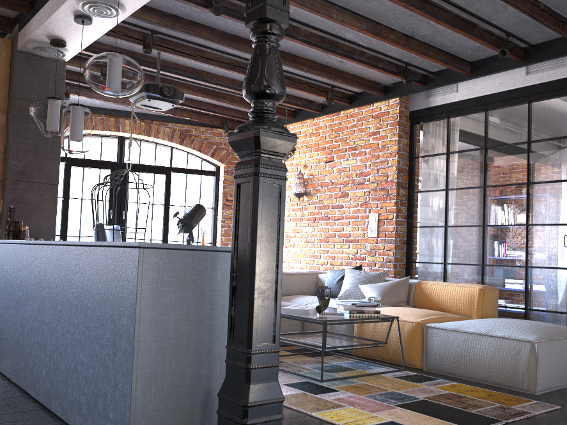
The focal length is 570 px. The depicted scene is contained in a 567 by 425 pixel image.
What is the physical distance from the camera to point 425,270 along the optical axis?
5934 millimetres

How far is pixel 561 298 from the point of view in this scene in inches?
191

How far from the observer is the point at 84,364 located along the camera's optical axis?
2.42 metres

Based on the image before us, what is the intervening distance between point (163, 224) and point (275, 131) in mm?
6360

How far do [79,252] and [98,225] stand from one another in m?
3.76

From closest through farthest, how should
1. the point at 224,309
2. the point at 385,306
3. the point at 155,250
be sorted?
1. the point at 155,250
2. the point at 224,309
3. the point at 385,306

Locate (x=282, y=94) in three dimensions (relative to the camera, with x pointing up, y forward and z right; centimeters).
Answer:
(44, 213, -1)

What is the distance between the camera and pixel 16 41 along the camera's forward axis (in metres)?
4.63

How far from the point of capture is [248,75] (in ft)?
6.93

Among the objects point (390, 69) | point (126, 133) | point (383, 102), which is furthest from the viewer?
point (126, 133)

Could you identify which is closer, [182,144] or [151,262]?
[151,262]

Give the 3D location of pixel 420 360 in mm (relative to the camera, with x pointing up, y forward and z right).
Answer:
(-1126, 4304, 1043)

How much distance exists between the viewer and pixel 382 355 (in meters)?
4.55

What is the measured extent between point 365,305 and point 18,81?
3312mm

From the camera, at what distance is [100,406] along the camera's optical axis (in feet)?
7.38

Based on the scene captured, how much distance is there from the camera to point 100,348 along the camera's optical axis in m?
2.29

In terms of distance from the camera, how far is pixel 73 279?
8.54ft

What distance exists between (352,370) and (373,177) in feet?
9.07

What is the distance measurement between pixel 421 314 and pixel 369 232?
6.03ft

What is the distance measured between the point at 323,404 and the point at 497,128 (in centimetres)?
350

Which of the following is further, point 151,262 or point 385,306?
point 385,306

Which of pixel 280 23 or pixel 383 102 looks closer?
pixel 280 23

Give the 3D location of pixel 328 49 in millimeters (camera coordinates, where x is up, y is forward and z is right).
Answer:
(1415, 4972, 393)
